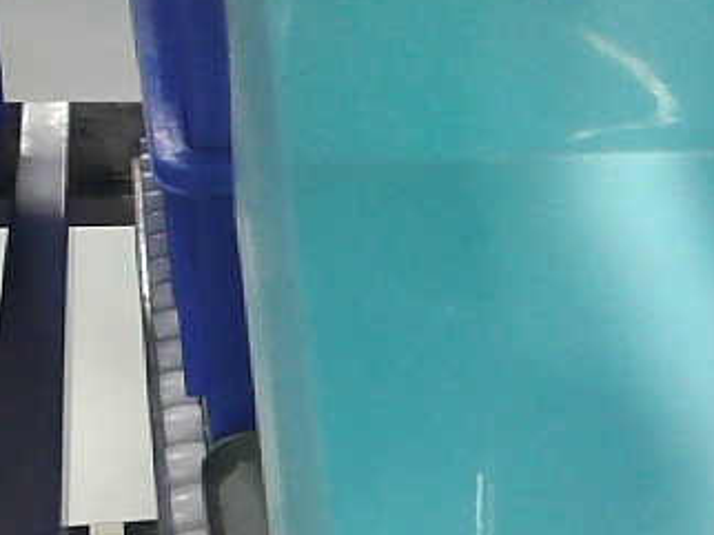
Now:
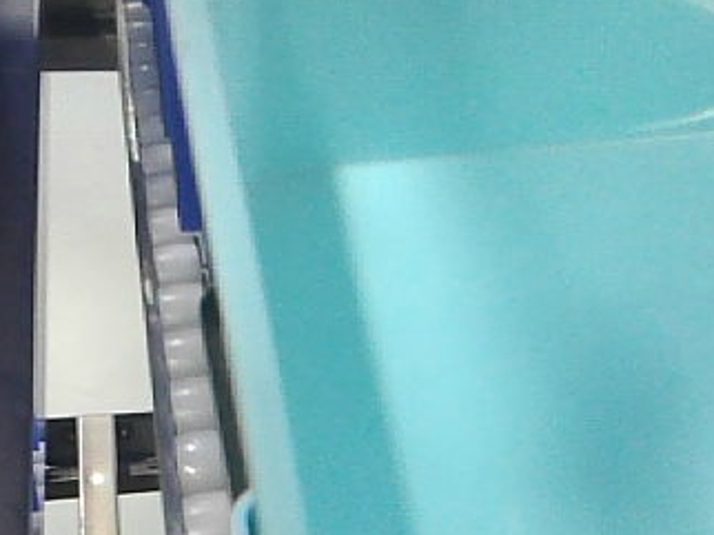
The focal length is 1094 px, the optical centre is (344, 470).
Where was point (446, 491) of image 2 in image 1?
out of view
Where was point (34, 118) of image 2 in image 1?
[66, 281]
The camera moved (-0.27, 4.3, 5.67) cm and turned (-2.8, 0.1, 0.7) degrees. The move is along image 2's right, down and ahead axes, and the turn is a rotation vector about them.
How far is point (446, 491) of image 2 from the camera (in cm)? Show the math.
Same point in image 1: out of view, so can't triangulate
Depth ~ 21.1 cm
